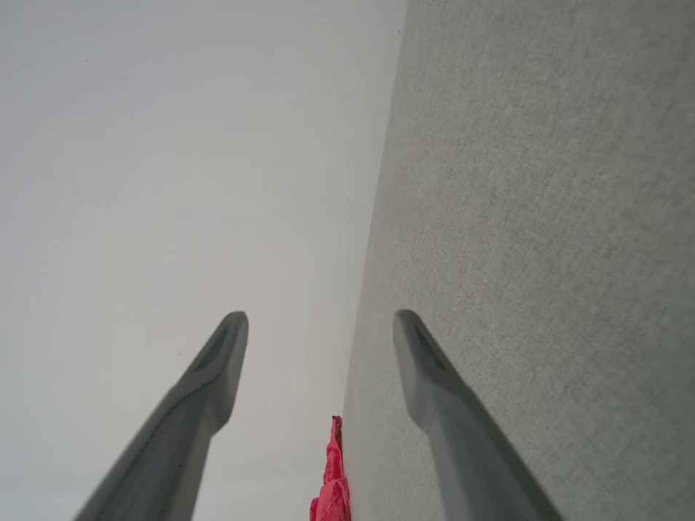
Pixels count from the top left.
**Which object has the greater depth, the point at (38,248) or the point at (139,477)? Answer in a sentence.**
I'd go with the point at (38,248).

**Looking at this photo, what's the depth of the point at (470,269)? Tell me briefly.**
7.9 in, roughly.

**Which is closer to where the photo was taken from, the point at (577,412) or the point at (360,202)? Answer in a sentence.**
It looks like the point at (577,412) is nearer.

**Seen from the camera, which is farther off, the point at (45,468) or the point at (517,403)? Answer in a sentence.**
It would be the point at (45,468).

**How far is the point at (517,403) away from the point at (577,412)? Tell me briefly.**
Straight line: 1.3 in.

